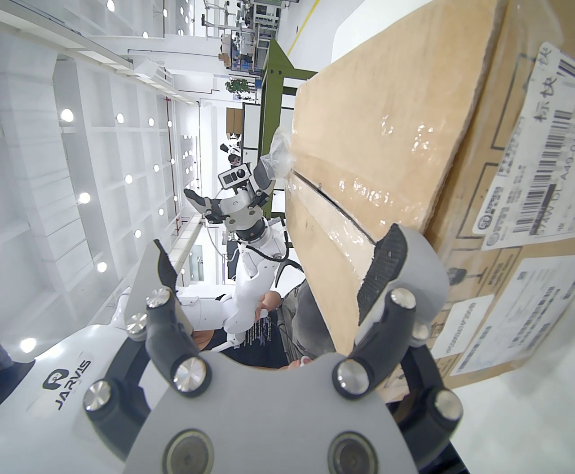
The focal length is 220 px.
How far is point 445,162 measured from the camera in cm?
7.9

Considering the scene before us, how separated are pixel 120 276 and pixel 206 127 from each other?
15.027ft

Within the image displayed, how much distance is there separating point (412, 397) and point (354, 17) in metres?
0.68

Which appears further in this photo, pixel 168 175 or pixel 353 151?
pixel 168 175

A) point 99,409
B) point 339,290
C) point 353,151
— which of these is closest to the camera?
point 99,409

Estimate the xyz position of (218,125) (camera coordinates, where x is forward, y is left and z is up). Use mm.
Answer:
(6160, 1757, 2934)

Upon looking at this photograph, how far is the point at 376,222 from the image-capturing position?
127mm

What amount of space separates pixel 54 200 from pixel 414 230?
531.0 cm

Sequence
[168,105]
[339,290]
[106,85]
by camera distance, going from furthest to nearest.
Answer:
1. [168,105]
2. [106,85]
3. [339,290]

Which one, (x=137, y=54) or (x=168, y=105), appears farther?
(x=168, y=105)

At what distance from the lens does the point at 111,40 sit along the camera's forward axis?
3856 millimetres

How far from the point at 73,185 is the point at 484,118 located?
5828 millimetres

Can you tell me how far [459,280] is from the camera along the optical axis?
95 mm

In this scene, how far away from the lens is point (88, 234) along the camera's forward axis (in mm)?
4319

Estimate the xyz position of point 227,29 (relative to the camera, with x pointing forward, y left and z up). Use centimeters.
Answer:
(459.0, 113.8, 446.2)

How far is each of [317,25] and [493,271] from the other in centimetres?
343.3

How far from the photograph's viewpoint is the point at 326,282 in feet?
0.67

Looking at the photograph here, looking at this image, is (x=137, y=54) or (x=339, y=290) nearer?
(x=339, y=290)

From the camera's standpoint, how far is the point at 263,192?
1.160ft

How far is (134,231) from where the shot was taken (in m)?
5.22

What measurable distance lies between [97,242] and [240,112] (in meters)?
4.60

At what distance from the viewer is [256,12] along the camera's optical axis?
4083 mm

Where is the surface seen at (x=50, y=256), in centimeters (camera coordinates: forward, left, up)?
(351.8, 402.5, -53.4)
